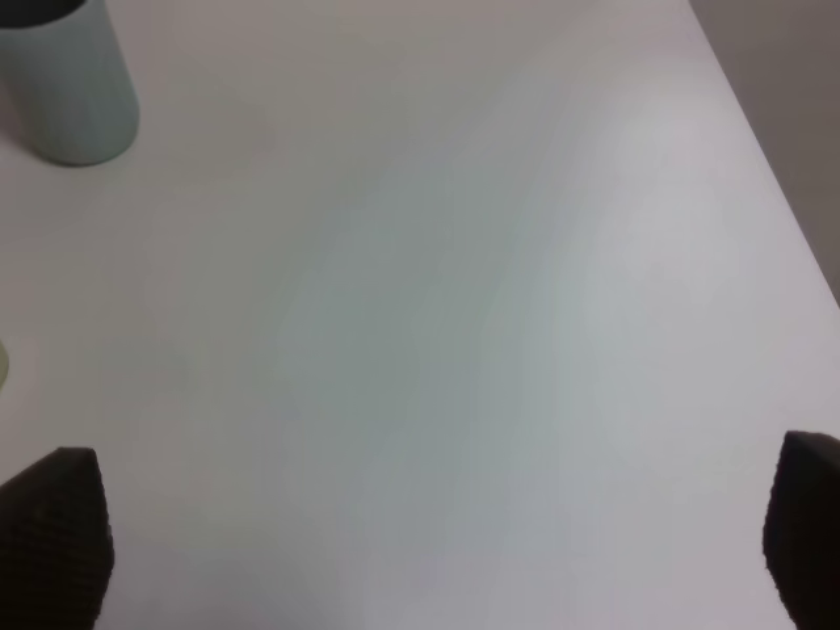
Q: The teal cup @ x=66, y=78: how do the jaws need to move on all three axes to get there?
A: left: 15.6 cm; up: 3.2 cm; forward: 28.7 cm
